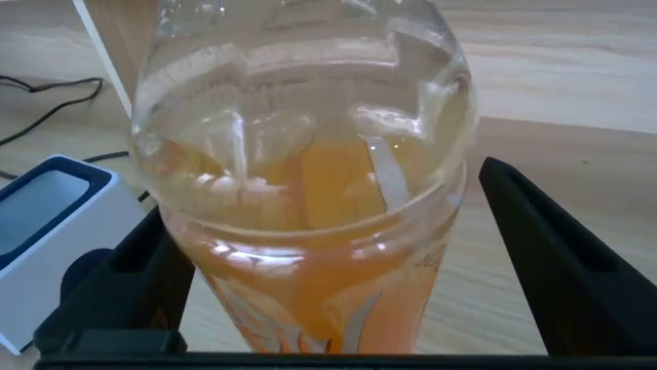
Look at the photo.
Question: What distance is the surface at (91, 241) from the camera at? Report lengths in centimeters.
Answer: Approximately 23 cm.

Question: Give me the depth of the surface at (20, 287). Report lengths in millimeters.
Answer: Approximately 200 mm.

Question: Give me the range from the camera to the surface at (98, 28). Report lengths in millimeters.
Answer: Approximately 407 mm.

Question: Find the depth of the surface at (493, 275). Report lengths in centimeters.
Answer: Approximately 21 cm.

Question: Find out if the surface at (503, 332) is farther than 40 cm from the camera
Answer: No.

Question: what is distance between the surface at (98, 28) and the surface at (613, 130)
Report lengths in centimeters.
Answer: Approximately 57 cm.

